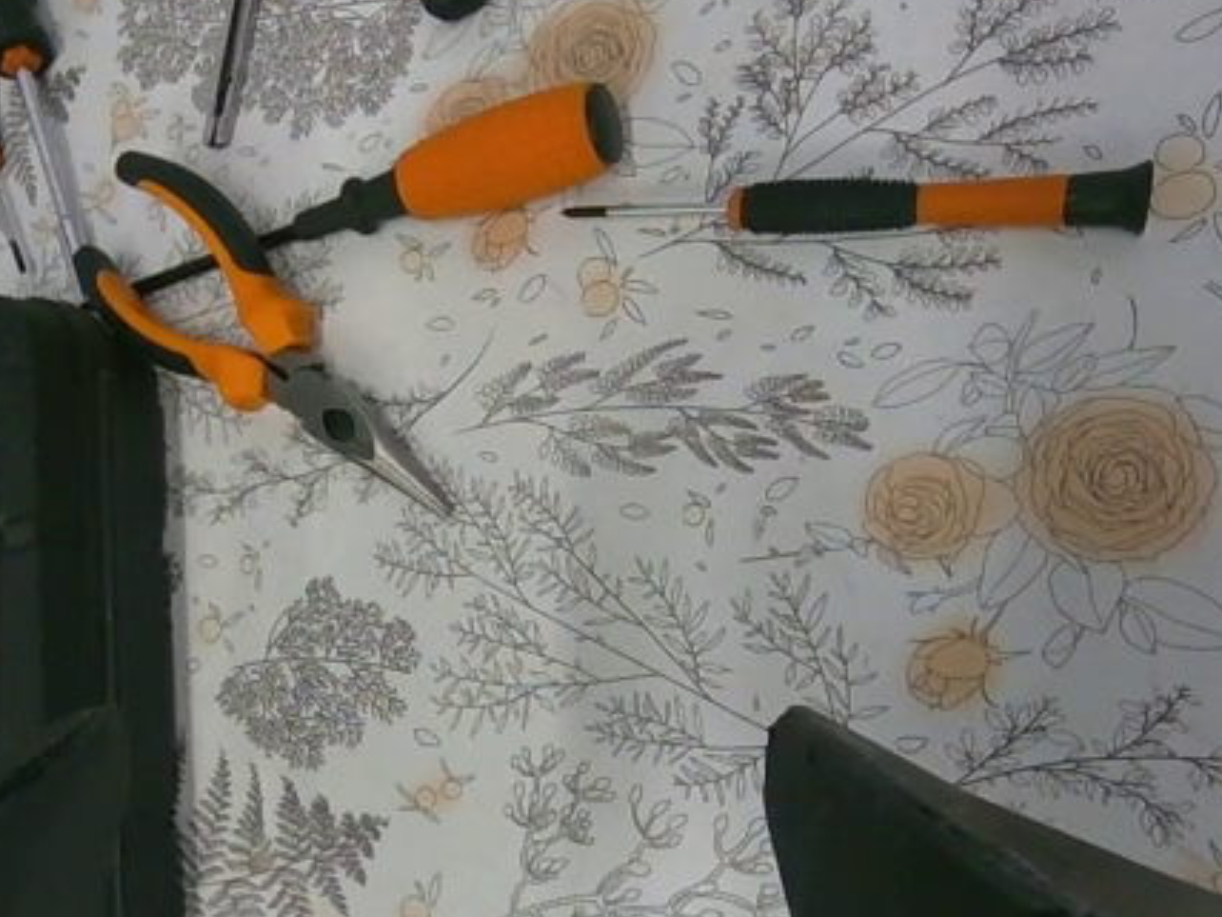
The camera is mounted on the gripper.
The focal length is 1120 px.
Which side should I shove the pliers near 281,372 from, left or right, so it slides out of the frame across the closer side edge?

right

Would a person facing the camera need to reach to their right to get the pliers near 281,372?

yes

